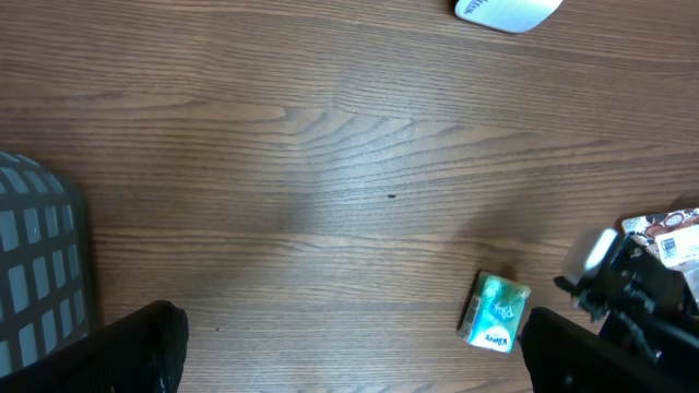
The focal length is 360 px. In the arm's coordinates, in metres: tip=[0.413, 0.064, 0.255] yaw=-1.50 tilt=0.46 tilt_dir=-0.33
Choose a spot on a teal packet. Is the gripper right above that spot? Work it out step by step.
Teal packet: at (498, 299)
Where the gripper would land: (301, 221)
Error right in the image: about 0.201 m
Error up in the image: about -0.081 m
Image right, in the arm's axes = (cos(yaw), sin(yaw)) = (cos(-1.50), sin(-1.50)) = (0.071, -0.997)
Image up, in the arm's axes = (-sin(yaw), cos(yaw)) = (0.997, 0.071)
Move = error right * image right + error up * image up = 0.201 * (0.071, -0.997) + (-0.081) * (0.997, 0.071) = (-0.066, -0.206) m
New position = tip + move = (0.413, 0.064) + (-0.066, -0.206) = (0.347, -0.142) m
Length of the move = sqrt((-0.066)^2 + (-0.206)^2) = 0.216 m
Lined up (within 0.02 m)? 0.216 >= 0.02, so no
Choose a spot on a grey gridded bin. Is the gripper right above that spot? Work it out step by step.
Grey gridded bin: at (47, 294)
Where the gripper would land: (301, 221)
Error right in the image: about -0.171 m
Error up in the image: about -0.038 m
Image right, in the arm's axes = (cos(yaw), sin(yaw)) = (cos(-1.50), sin(-1.50)) = (0.071, -0.997)
Image up, in the arm's axes = (-sin(yaw), cos(yaw)) = (0.997, 0.071)
Move = error right * image right + error up * image up = -0.171 * (0.071, -0.997) + (-0.038) * (0.997, 0.071) = (-0.050, 0.168) m
New position = tip + move = (0.413, 0.064) + (-0.050, 0.168) = (0.363, 0.232) m
Length of the move = sqrt((-0.050)^2 + 0.168^2) = 0.175 m
Lined up (within 0.02 m)? 0.175 >= 0.02, so no
